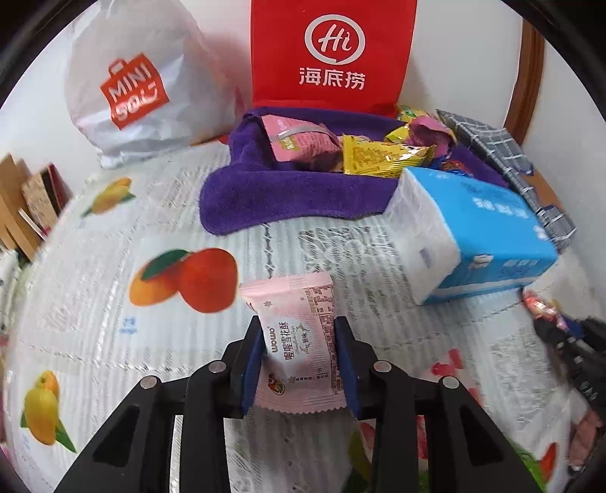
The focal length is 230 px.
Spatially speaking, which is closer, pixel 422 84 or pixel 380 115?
pixel 380 115

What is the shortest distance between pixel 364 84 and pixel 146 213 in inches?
13.06

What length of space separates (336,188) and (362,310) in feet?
0.29

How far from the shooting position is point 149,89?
183 mm

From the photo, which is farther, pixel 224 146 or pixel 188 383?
pixel 224 146

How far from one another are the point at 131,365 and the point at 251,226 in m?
0.13

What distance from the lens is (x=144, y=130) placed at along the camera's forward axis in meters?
0.23

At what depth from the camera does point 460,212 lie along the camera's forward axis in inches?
4.45

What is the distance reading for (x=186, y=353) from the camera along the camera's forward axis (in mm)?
114

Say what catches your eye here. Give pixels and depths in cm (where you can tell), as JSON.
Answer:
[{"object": "pale pink snack packet", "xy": [292, 303], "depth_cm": 11.4}, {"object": "white plastic bag", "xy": [140, 95], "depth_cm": 18.5}, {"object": "red paper bag", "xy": [333, 53]}, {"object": "fruit-print tablecloth", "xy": [114, 322], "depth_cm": 11.8}, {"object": "yellow packet", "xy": [383, 157], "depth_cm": 17.9}, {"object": "purple towel", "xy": [265, 197], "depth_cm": 16.5}]

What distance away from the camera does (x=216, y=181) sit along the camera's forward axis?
0.16 meters

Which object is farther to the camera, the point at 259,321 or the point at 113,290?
the point at 113,290

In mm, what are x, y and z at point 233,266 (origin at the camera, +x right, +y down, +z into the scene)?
(-44, 2, 154)

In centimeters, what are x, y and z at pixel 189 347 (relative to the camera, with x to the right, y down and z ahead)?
(-6.2, 4.8, 11.7)

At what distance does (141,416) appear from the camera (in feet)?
0.15

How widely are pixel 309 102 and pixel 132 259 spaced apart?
30.6cm

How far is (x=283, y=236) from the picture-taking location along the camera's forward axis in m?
0.17

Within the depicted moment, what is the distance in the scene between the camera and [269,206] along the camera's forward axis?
171 mm
